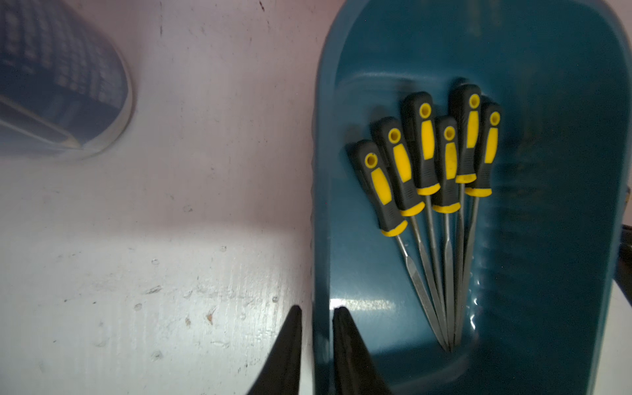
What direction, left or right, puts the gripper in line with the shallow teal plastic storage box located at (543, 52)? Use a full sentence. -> To reach the shallow teal plastic storage box located at (543, 52), the hand has to go right.
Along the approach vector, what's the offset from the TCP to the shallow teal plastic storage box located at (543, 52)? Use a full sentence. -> In the gripper's forward direction, the gap from the tips to the shallow teal plastic storage box located at (543, 52) measures 0.075 m.
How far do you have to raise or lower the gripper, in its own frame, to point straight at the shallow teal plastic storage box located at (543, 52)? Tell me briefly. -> Shift 0.098 m up.
